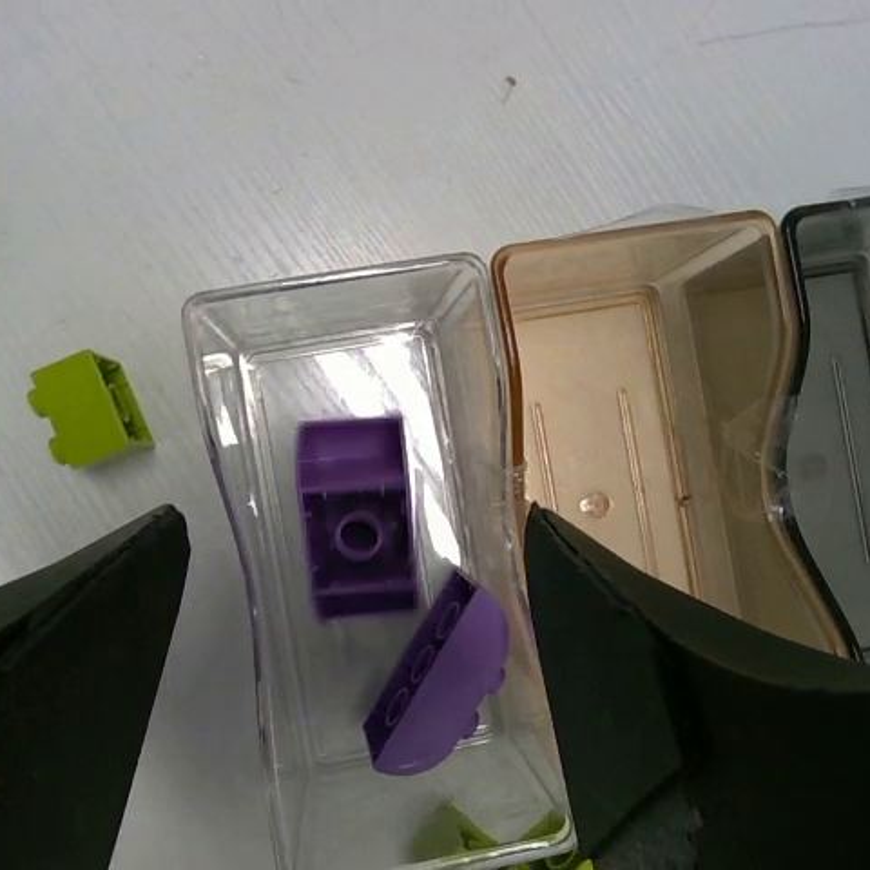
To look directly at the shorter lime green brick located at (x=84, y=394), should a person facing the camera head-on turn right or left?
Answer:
right
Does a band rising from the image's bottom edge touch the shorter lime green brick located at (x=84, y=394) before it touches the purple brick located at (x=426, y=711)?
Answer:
no
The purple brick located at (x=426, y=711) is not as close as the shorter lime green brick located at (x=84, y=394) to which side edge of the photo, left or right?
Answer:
left
